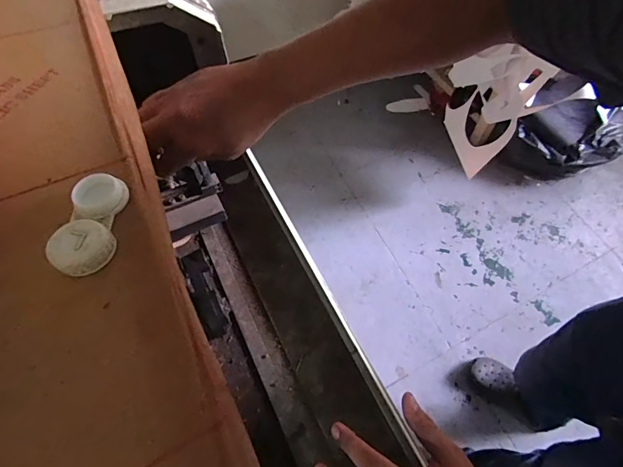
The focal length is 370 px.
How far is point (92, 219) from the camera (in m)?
0.185
